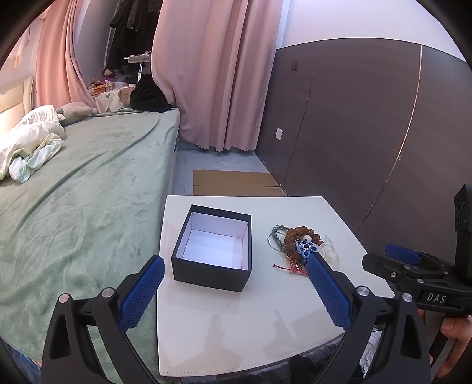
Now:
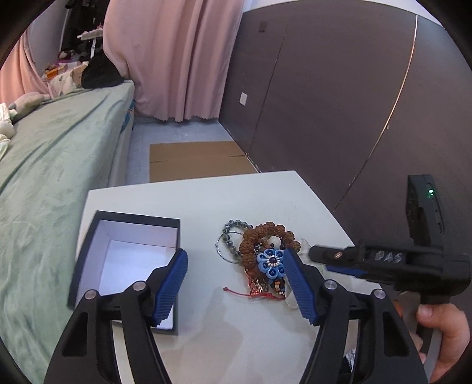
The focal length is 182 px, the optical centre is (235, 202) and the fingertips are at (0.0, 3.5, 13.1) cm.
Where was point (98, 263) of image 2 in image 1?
[184, 243]
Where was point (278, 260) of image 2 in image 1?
[310, 246]
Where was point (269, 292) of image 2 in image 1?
[302, 270]
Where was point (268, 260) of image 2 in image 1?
[303, 246]
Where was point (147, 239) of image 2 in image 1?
[222, 229]
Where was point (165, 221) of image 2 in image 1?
[241, 216]
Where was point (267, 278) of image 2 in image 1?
[302, 258]
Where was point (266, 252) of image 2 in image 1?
[302, 242]
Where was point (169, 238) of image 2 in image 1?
[239, 230]
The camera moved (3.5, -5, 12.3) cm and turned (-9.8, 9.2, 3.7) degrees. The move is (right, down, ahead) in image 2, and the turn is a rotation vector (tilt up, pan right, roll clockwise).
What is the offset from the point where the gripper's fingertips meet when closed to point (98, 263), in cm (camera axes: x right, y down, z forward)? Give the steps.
Match in image 1: (184, 243)
Lens distortion: too large to triangulate
Depth ≈ 16.3 cm
Right of the camera ≈ -16.5 cm
Down from the camera ≈ 7.3 cm
From the fingertips = (right, down, depth) − fingertips = (-16.5, 7.3, 16.3) − (0.0, 3.5, 13.1) = (-16.5, 3.8, 3.2) cm
Between the fingers? no
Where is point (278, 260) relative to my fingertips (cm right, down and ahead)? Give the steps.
Match in image 1: (310, 246)
Lens distortion: small
With the camera's turn undone = (310, 246) rotated by (9.8, -9.2, -3.7) degrees = (278, 209)
Disparity in y = 209 − 260 = -51 px
Pixels from centre = 209 − 202 = 7 px
Depth = (focal length × move down − pixels from centre × move ahead) ÷ disparity = (182 × (-5) − 7 × 12.3) ÷ (-51) = (-910 − 86.1) ÷ (-51) = -996.1 ÷ (-51) = 19.5 cm
Right of the camera ≈ 4.9 cm
Down from the camera ≈ 6.6 cm
From the fingertips = (right, down, depth) − fingertips = (4.9, 6.6, 19.5) − (0.0, 3.5, 13.1) = (4.9, 3.1, 6.4) cm
Between the fingers? no
